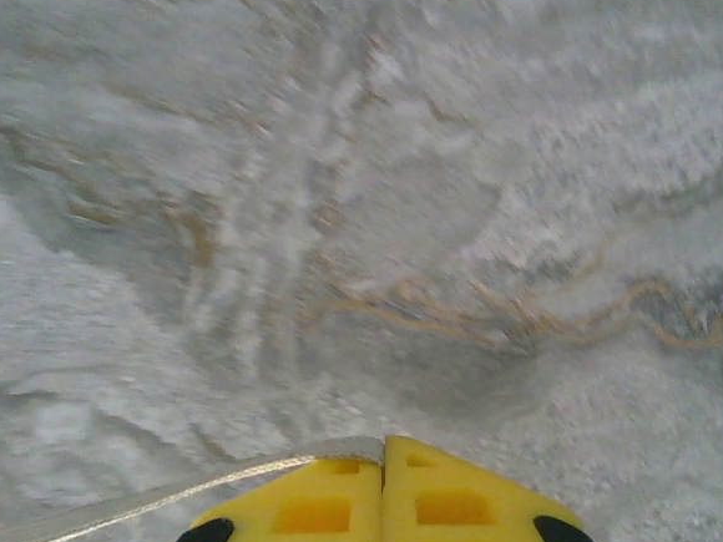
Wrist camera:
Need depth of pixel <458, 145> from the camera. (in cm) Somewhere near 17 centimeters.
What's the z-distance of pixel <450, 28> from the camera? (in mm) About 175 millimeters.
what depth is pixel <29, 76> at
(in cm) The camera is 22 centimeters from pixel <29, 76>.
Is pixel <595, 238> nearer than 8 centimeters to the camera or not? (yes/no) no
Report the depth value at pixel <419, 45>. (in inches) Its depth is about 7 inches.
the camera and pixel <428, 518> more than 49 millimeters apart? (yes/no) yes
